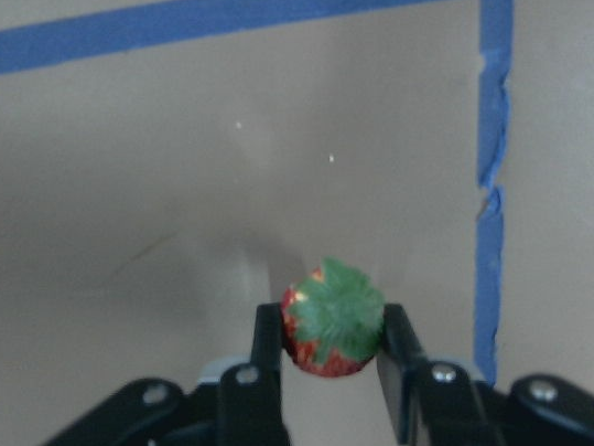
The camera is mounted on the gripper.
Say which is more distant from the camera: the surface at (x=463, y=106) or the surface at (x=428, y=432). The surface at (x=463, y=106).
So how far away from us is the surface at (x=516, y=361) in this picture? Around 20 centimeters.
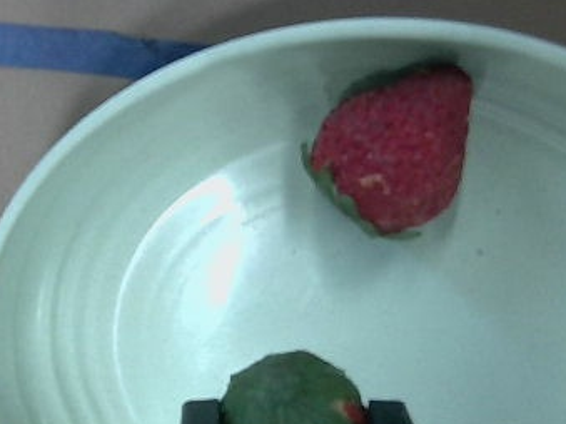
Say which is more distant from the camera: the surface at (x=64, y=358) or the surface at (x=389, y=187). The surface at (x=64, y=358).
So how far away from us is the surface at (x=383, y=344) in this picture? Around 20 centimeters.
